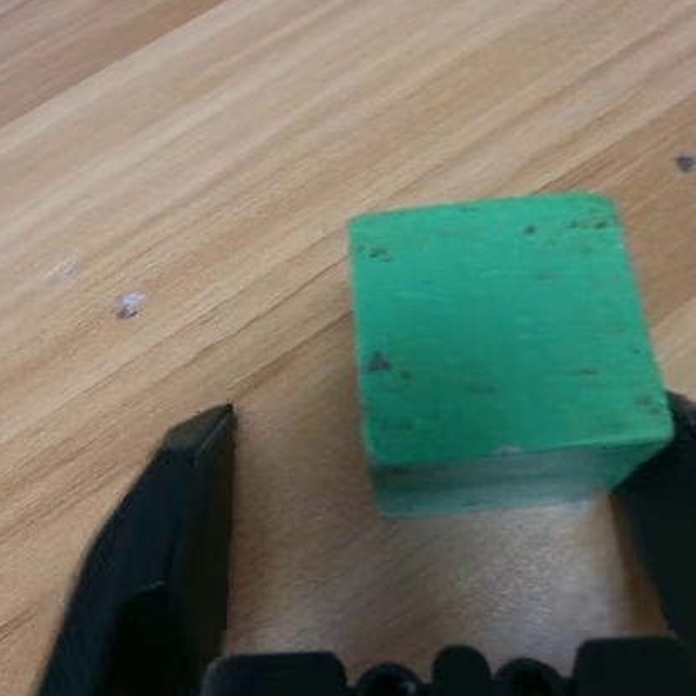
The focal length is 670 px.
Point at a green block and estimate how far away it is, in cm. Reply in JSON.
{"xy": [510, 385], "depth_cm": 8.7}
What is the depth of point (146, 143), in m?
0.162
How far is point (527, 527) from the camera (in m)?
0.119
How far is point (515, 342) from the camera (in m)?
0.089
